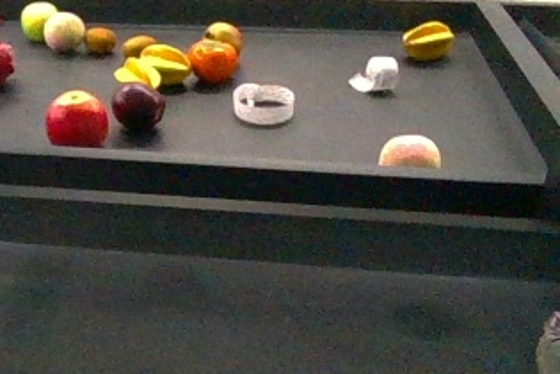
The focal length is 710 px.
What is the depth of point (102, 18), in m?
1.58
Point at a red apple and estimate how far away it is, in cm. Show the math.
Pixel: (75, 116)
Endpoints: (47, 119), (107, 119)
Span in the image = 107 - 47 = 60 px
Real span ≈ 9.0 cm
Depth = focal length * real span / span in the image = 710 * 9.0 / 60 = 106.5 cm
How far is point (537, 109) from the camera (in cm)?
104.5
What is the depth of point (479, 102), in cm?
117.6
